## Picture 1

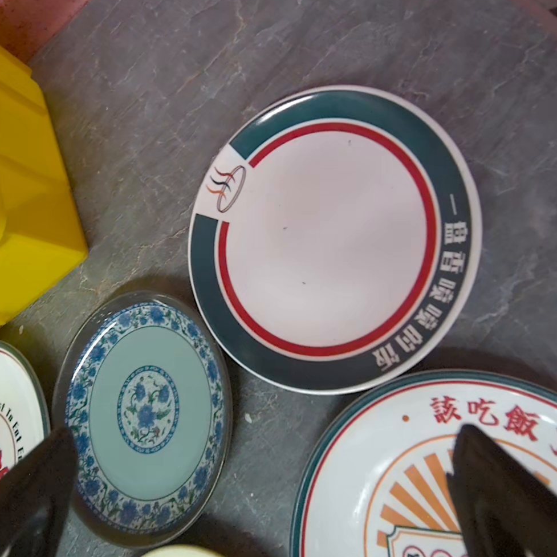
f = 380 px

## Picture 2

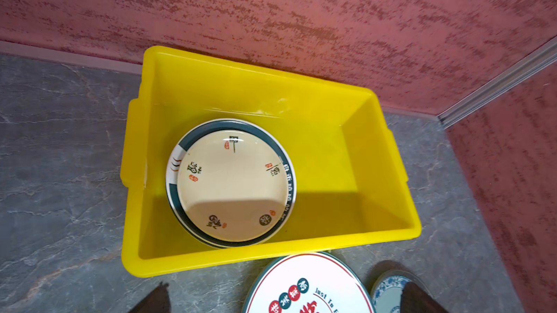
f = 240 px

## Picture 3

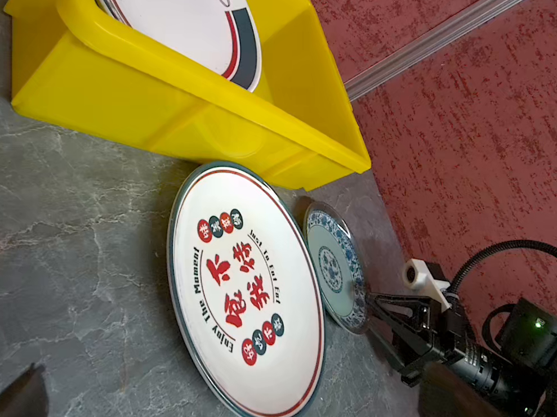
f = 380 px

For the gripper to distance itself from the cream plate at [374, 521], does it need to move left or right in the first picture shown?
left
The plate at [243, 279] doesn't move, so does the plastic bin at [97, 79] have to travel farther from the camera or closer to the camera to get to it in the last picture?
farther
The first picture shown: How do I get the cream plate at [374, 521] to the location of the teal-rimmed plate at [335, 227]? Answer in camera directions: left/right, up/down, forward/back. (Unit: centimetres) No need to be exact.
1 left, 15 up, 5 forward
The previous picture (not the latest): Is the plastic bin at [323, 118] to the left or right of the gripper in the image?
right
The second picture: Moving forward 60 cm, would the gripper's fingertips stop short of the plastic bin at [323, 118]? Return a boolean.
false
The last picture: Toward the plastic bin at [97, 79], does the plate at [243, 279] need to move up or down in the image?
up
